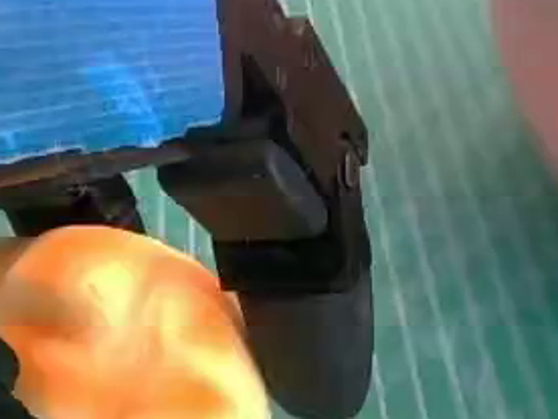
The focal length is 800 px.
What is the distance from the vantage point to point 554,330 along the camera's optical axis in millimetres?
217

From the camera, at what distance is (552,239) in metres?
0.240

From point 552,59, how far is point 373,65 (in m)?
0.137

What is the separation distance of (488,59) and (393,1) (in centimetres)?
5.2

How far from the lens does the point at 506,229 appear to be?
0.243 metres

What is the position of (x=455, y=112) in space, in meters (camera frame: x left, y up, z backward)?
(-0.061, 0.033, -0.282)

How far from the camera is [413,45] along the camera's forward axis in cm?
31.0

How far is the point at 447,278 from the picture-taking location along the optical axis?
23.0 cm

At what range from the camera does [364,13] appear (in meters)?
0.327

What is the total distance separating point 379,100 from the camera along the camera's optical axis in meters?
0.288

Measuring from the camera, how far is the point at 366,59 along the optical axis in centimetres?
30.5

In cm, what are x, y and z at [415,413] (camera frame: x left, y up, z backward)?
(-3.4, -5.2, -20.0)

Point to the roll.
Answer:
[134,385]
